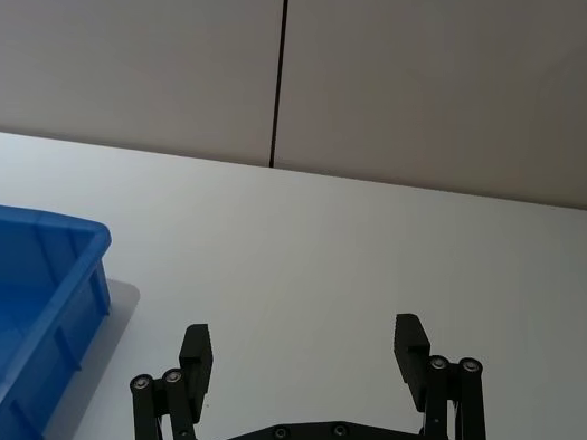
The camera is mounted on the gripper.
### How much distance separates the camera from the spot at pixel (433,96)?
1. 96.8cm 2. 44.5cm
2. 44.5cm

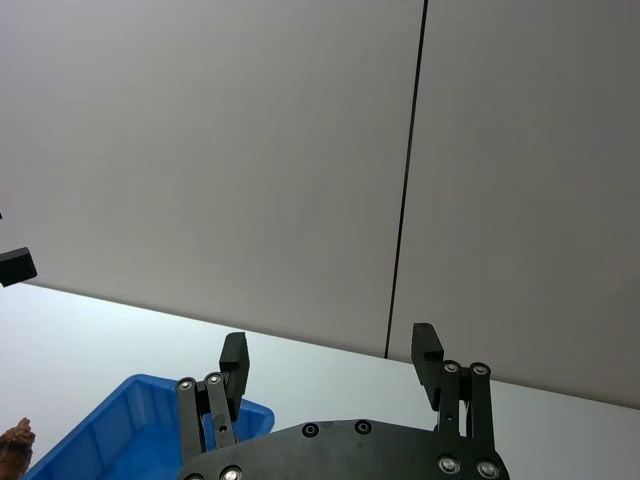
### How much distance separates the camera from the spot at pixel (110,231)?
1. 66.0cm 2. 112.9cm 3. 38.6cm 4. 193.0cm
1. 66.0cm

